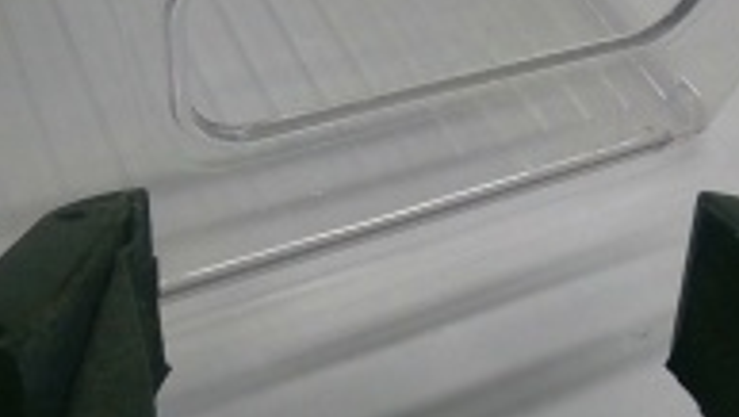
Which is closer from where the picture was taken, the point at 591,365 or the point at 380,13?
the point at 591,365

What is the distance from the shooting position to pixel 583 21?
8.05 inches

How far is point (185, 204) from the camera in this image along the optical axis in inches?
6.18

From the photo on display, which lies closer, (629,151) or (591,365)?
(591,365)

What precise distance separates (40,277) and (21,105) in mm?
94

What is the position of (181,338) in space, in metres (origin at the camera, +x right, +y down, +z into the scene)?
(-0.032, 0.022, 0.142)

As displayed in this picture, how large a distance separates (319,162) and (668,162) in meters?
0.076

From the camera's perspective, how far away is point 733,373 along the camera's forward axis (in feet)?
0.305

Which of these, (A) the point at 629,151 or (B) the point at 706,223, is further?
(A) the point at 629,151

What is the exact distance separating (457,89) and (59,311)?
12.2 centimetres

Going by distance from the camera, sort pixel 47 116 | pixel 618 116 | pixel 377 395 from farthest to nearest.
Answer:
pixel 618 116 → pixel 47 116 → pixel 377 395

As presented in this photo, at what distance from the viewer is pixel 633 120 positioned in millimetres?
186

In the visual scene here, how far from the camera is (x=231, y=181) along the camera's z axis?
16.1 centimetres

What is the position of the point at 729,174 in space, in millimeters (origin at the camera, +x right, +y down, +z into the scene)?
(79, -7, 182)

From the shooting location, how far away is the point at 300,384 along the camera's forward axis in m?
0.139

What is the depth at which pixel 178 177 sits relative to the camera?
16.0cm

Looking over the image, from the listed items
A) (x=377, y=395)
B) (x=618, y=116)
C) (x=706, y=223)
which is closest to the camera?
(x=706, y=223)

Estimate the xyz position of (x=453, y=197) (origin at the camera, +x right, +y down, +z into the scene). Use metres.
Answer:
(0.017, -0.002, 0.166)

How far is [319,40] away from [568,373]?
0.090 meters

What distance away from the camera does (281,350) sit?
14.3 cm

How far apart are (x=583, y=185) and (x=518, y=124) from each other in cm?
1.9

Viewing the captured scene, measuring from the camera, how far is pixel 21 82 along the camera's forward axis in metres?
0.168

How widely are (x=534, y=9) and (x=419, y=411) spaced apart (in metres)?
0.108
